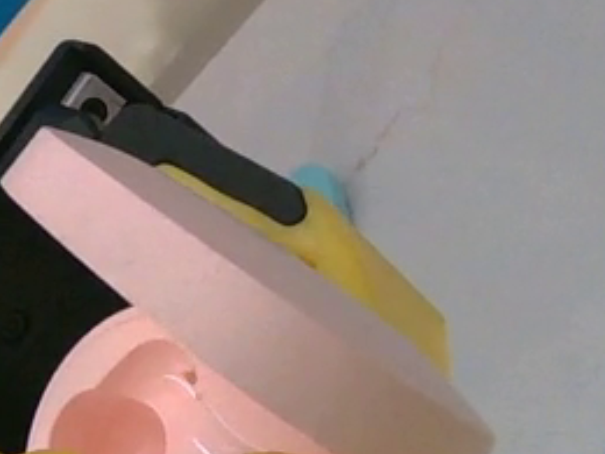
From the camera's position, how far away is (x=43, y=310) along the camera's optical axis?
0.166m

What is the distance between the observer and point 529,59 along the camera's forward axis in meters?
0.539

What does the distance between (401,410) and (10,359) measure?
9.9 cm

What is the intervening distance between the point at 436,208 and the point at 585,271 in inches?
3.69

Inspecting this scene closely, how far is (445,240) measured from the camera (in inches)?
20.40

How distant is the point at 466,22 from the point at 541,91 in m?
0.081

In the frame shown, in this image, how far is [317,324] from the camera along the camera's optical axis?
0.088 m

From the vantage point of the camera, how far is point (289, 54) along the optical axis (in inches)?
26.21

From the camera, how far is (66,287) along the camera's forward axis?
0.166 m

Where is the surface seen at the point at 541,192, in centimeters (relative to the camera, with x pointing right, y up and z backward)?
(12.1, 1.9, -49.7)

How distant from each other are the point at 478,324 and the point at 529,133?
0.110m

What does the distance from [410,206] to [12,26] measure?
0.346 meters

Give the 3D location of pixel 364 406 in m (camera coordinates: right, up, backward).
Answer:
(0.005, -0.017, -0.089)

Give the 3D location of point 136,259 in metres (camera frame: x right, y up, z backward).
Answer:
(-0.017, -0.003, -0.092)

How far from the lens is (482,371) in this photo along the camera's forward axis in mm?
473

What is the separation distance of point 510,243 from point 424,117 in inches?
4.24

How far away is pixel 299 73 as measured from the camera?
2.131 ft

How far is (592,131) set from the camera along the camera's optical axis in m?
0.496
